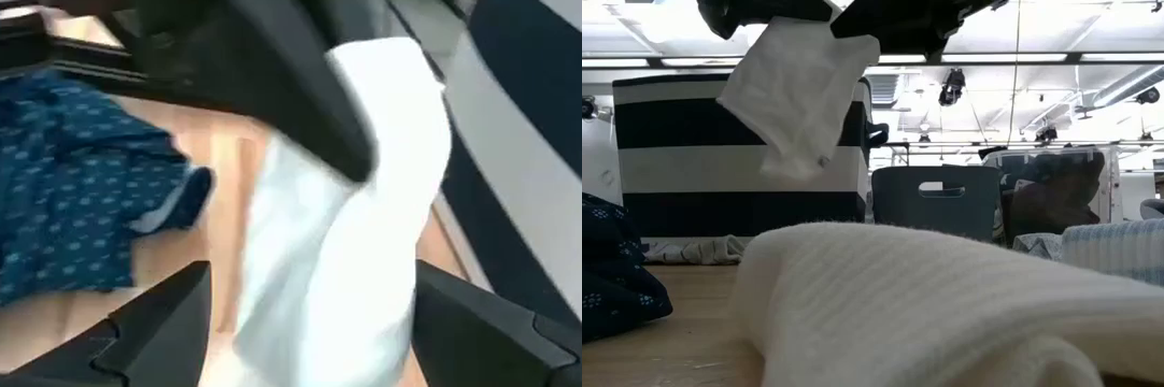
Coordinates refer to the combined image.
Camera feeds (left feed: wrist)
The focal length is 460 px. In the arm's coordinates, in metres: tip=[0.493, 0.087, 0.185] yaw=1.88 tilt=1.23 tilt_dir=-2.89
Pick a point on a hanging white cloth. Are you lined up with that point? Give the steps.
Hanging white cloth: pixel (367, 238)
Spot straight below the gripper: (317, 284)
Offset right in the picture ≈ 0.004 m
Offset up in the picture ≈ -0.006 m, ignoring height (the point only appears above the landing spot because of the viewpoint)
Picture right, in the arm's axes = (cos(yaw), sin(yaw)) = (cos(1.88), sin(1.88)) = (-0.304, 0.953)
Picture up, in the arm's axes = (-sin(yaw), cos(yaw)) = (-0.953, -0.304)
Move = offset right · picture right + offset up · picture up = 0.004 · (-0.304, 0.953) + (-0.006) · (-0.953, -0.304) = (0.005, 0.006) m
Target = tip + move = (0.493, 0.087) + (0.005, 0.006) = (0.498, 0.093) m
Distance to move = √(0.005² + 0.006²) = 0.008 m
Lined up (within 0.02 m)? 0.008 < 0.02, so yes
